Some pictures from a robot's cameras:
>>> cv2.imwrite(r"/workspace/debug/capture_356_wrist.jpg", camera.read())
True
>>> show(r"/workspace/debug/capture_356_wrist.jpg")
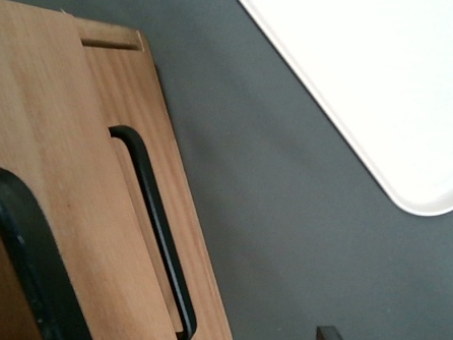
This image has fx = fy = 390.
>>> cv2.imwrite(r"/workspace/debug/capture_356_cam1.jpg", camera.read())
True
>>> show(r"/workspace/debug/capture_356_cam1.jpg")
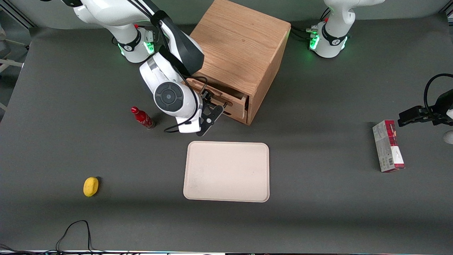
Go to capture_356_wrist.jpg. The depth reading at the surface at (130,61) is thirty-four centimetres.
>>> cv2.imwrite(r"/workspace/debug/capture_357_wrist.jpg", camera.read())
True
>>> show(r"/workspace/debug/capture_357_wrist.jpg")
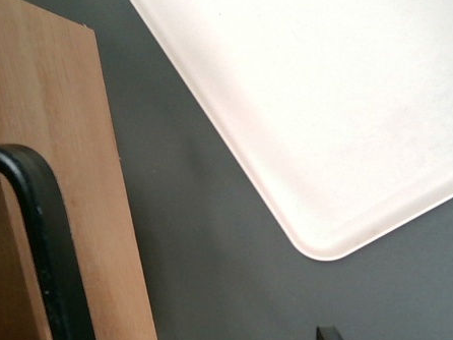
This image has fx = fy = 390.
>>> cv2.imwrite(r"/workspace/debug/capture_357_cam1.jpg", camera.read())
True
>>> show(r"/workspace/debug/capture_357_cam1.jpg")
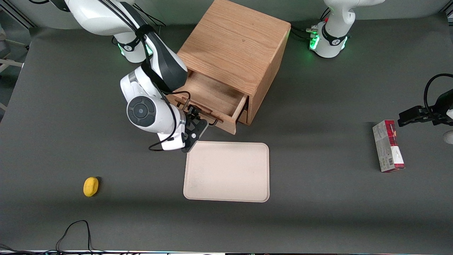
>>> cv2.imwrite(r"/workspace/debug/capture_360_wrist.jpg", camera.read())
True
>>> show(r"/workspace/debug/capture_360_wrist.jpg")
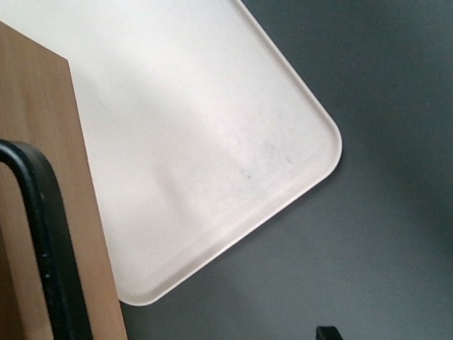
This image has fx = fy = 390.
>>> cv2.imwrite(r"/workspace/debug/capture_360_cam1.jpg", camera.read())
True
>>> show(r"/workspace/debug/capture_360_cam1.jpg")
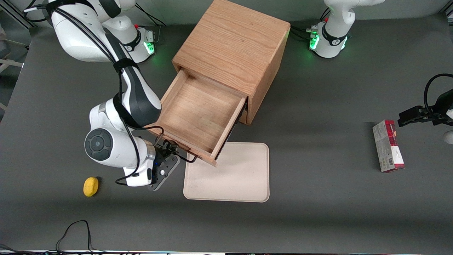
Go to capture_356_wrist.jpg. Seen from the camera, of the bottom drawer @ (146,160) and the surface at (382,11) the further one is the surface at (382,11).
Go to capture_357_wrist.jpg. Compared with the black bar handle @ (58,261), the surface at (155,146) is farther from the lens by twenty-nine centimetres.
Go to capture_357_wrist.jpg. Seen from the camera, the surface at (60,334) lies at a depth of eleven centimetres.
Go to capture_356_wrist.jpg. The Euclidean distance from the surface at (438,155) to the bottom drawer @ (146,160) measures twenty-four centimetres.
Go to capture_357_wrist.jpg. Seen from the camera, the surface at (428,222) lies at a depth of thirty-four centimetres.
